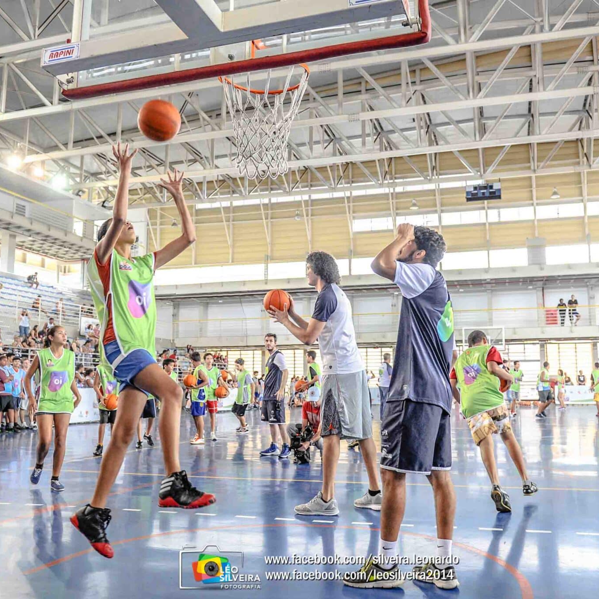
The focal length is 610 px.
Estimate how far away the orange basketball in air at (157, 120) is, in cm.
396.9
